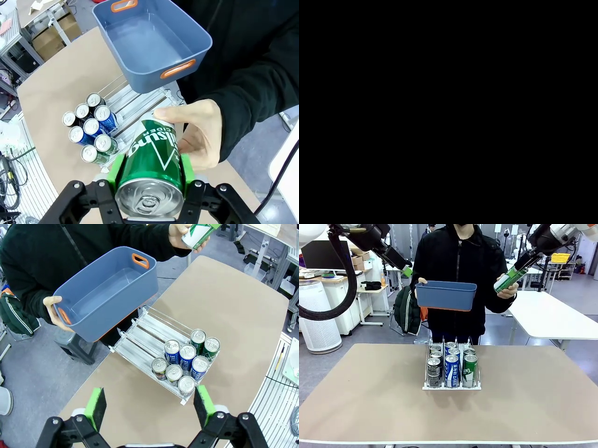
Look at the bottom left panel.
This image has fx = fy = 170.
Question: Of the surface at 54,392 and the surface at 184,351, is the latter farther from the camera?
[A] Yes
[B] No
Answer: B

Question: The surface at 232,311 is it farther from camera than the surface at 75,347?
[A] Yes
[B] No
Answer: B

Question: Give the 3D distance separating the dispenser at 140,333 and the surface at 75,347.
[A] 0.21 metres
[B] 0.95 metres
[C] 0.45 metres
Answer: B

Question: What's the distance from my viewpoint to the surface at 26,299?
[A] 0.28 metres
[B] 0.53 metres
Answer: B

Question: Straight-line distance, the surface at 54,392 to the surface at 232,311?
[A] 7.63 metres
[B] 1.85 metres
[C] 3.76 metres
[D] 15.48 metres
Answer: B

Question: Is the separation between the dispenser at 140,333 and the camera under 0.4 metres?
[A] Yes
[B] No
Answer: B

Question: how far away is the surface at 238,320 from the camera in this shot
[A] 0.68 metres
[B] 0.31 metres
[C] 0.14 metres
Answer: A

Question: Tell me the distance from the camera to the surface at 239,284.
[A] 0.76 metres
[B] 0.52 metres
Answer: A

